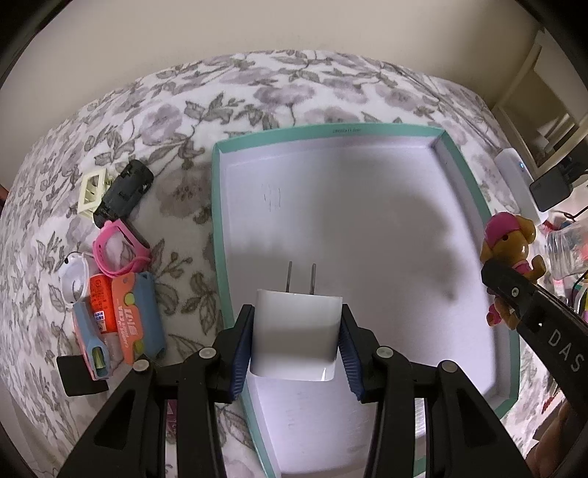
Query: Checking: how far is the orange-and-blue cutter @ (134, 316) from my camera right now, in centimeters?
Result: ~12.9 centimeters
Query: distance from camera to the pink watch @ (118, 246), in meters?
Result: ~0.163 meters
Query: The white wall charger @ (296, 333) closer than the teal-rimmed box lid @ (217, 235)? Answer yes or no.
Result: yes
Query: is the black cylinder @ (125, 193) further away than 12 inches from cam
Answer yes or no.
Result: no
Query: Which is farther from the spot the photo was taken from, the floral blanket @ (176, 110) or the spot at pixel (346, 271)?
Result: the floral blanket @ (176, 110)
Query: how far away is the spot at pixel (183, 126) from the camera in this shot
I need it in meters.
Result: ~0.201 meters
